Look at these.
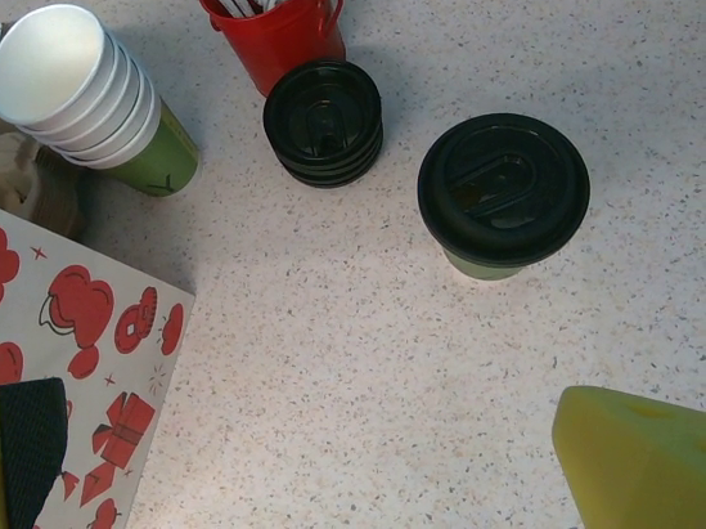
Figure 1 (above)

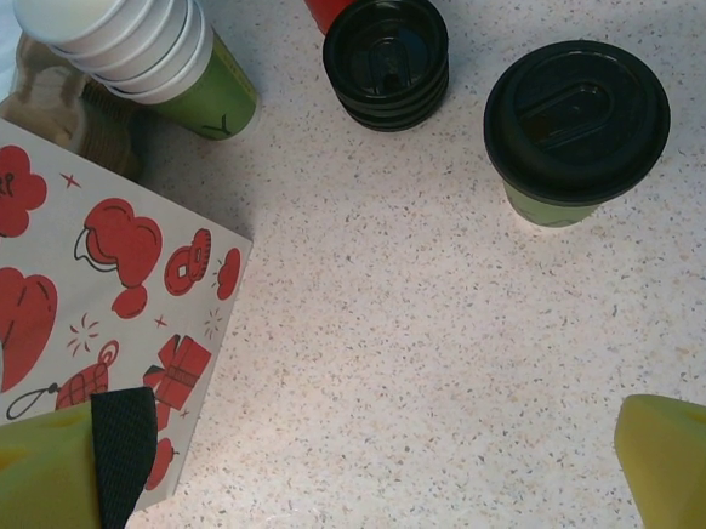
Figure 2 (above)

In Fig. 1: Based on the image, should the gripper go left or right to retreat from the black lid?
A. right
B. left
B
